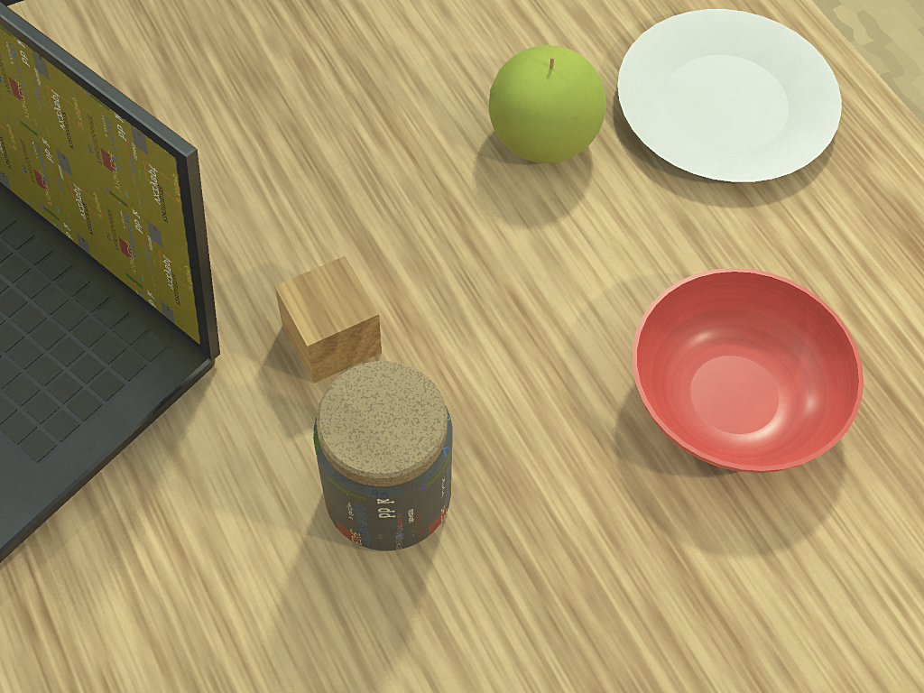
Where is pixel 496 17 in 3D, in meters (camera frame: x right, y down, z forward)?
(0.027, -0.257, 1.014)

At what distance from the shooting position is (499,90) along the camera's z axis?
2.954ft

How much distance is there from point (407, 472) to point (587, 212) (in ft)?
0.98

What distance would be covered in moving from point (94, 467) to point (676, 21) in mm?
544

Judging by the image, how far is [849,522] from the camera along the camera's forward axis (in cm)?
81.0

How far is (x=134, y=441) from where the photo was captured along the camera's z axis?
829 mm

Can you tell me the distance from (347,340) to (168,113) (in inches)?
10.22

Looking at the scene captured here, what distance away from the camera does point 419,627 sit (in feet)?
2.54

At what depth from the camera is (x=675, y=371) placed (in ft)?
2.80

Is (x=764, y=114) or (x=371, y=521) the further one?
(x=764, y=114)

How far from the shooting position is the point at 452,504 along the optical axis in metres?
0.81

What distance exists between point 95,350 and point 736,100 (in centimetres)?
49.9

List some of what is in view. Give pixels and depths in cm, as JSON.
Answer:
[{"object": "cube", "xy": [329, 318], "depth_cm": 81.8}, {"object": "plate", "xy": [729, 95], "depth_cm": 97.4}]

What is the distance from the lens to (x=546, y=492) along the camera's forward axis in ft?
2.68

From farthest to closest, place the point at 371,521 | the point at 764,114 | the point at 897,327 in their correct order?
1. the point at 764,114
2. the point at 897,327
3. the point at 371,521

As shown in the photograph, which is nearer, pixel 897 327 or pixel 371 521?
pixel 371 521

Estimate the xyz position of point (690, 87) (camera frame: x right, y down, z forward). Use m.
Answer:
(0.173, -0.195, 0.977)

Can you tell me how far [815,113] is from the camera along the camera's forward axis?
3.140ft
